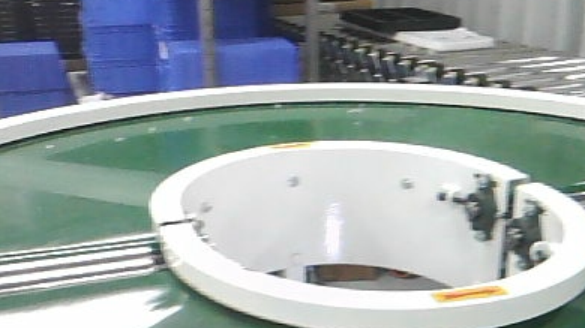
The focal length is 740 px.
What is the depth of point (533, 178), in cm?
125.3
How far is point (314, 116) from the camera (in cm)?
170.5
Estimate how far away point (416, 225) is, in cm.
129.5
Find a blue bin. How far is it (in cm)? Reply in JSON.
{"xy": [108, 3], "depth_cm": 351.4}
